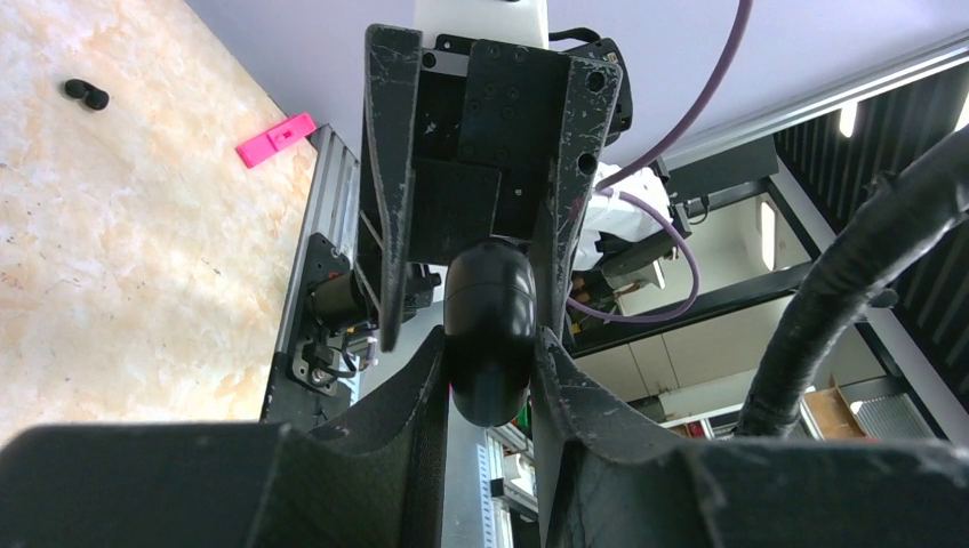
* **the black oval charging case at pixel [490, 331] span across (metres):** 0.022
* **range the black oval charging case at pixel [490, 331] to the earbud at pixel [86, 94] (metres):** 0.437
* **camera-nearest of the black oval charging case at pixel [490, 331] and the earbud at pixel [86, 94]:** black oval charging case
